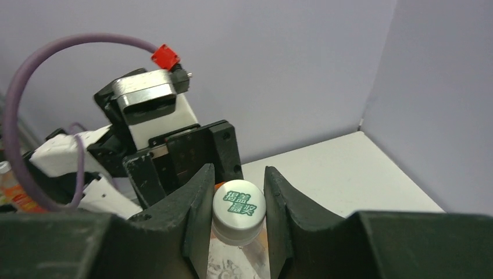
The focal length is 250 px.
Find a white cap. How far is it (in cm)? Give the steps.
Location: (238, 203)
Edge pixels: (238, 245), (239, 180)
Apparent size = √((239 − 238)² + (245 − 180)²) = 65 px
True size ≈ 3.3 cm
Depth = focal length × true size / apparent size = 250 × 3.3 / 65 = 12.7 cm
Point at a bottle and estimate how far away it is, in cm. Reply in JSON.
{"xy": [17, 197], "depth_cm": 71.6}
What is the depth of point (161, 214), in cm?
7.6
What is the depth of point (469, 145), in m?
0.622
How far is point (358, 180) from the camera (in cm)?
83.4
